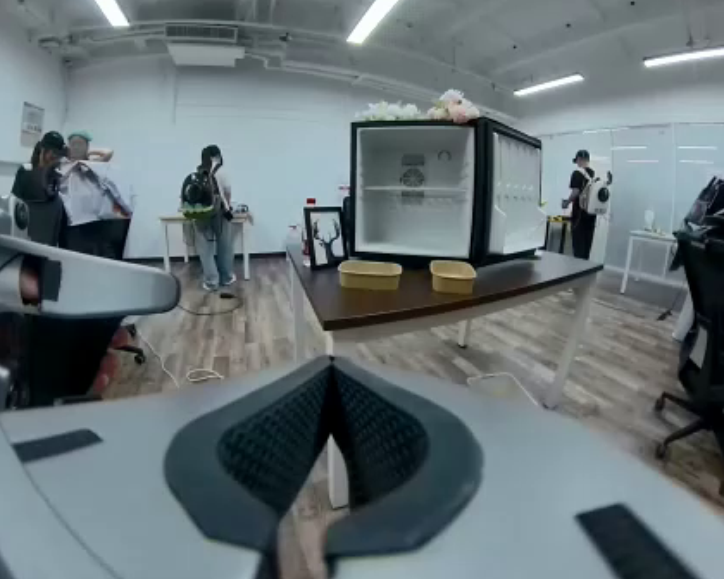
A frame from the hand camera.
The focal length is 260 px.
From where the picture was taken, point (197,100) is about 256.3 centimetres away.
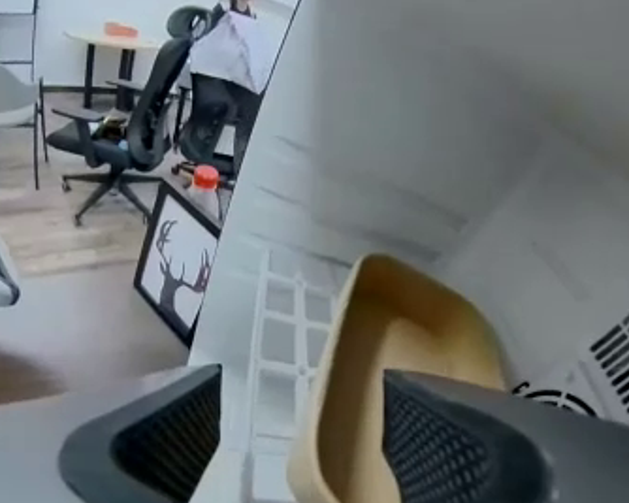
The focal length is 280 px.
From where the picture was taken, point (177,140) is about 151.9 centimetres away.
